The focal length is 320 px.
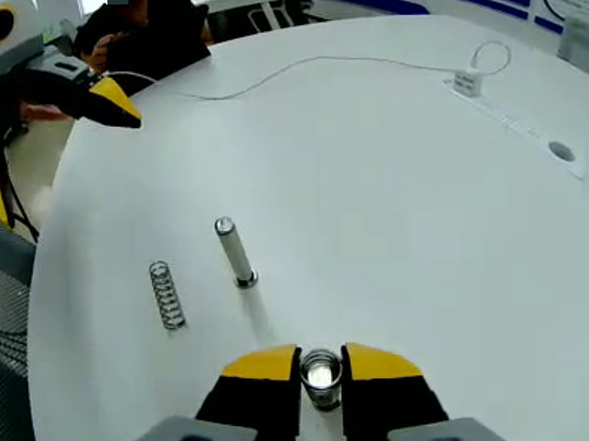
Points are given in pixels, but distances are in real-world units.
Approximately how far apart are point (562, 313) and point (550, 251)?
5.9 centimetres

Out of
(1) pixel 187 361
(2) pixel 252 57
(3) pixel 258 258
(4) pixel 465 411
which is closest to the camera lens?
(4) pixel 465 411

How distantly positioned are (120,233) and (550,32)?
2.325 metres

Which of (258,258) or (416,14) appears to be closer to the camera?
(258,258)

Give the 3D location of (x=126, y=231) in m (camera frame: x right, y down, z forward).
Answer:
(-0.155, 0.012, 0.259)

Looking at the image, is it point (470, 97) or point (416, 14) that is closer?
point (470, 97)

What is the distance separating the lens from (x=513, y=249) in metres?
0.202

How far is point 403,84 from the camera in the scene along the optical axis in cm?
41.1

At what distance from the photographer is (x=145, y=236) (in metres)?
0.253

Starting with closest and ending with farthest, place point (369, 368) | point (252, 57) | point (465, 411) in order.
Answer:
point (369, 368), point (465, 411), point (252, 57)

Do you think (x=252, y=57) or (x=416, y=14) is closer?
(x=252, y=57)

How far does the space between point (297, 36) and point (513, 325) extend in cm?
69.8

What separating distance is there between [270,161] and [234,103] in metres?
0.158

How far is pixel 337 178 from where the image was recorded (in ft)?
0.913

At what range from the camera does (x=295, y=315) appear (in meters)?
0.193

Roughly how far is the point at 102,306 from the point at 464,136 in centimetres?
39.3

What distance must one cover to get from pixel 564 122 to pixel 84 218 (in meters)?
0.641

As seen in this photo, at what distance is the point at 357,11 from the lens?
116.99 inches

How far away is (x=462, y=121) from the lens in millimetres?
332

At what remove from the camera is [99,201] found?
0.962 ft

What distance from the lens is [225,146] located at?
0.332 metres

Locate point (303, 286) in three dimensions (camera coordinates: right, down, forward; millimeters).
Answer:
(6, 44, 207)

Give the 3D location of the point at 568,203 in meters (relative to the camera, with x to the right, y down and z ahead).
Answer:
(0.270, -0.012, 0.222)
